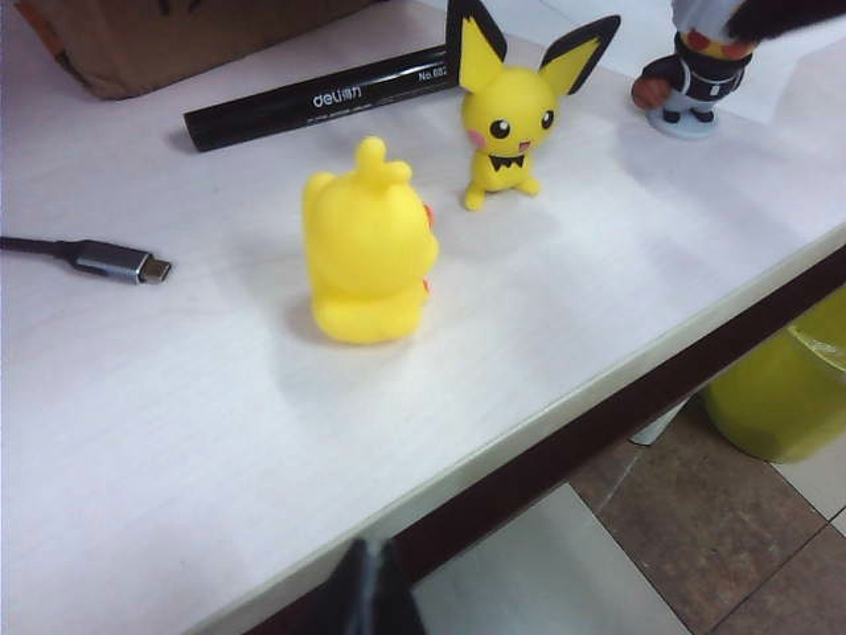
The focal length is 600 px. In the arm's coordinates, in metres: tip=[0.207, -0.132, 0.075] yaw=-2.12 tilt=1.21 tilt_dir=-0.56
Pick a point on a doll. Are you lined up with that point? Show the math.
Doll: pixel (694, 80)
Spot straight below the gripper: below the picture
Gap right in the picture ≈ 0.111 m
Gap up in the picture ≈ 0.197 m
Picture right, in the arm's axes = (cos(yaw), sin(yaw)) = (cos(-2.12), sin(-2.12)) = (-0.522, -0.853)
Picture up, in the arm's axes = (-sin(yaw), cos(yaw)) = (0.853, -0.522)
Move = gap right × picture right + gap up × picture up = 0.111 × (-0.522, -0.853) + 0.197 × (0.853, -0.522) = (0.110, -0.198) m
Goal = tip + move = (0.207, -0.132) + (0.110, -0.198) = (0.317, -0.330) m
Distance to move = √(0.110² + (-0.198)²) = 0.227 m
Lined up (within 0.02 m)? 0.227 ≥ 0.02, so no
